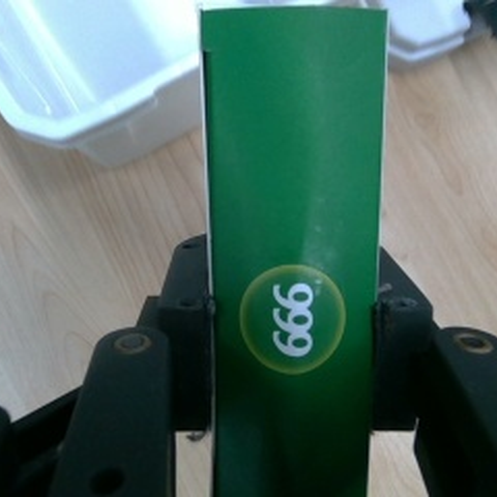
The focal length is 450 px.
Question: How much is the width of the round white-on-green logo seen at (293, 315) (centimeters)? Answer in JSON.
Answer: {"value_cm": 1.8}

